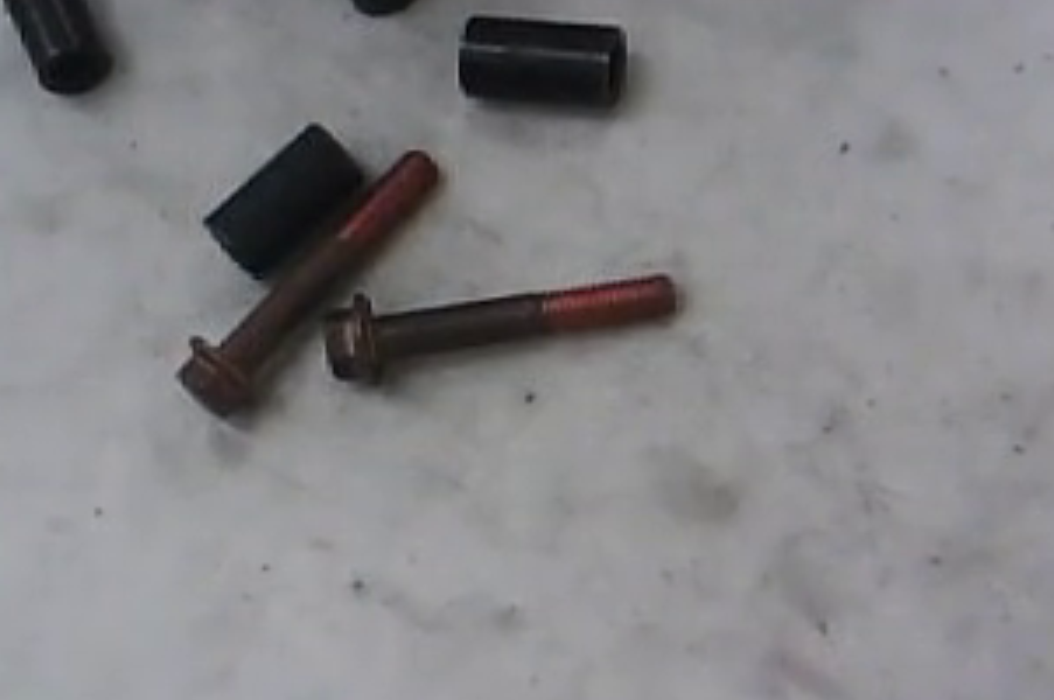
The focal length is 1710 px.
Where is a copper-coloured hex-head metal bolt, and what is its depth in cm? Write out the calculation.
Pixel: (222, 376)
Opposite edges: (199, 402), (411, 150)
Apparent size = sqrt((411 - 199)**2 + (402 - 150)**2) = 329 px
True size ~ 7.3 cm
Depth = focal length * true size / apparent size = 1710 * 7.3 / 329 = 37.9 cm
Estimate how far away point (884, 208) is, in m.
0.359
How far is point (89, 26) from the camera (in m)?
0.406
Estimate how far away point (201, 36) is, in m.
0.410
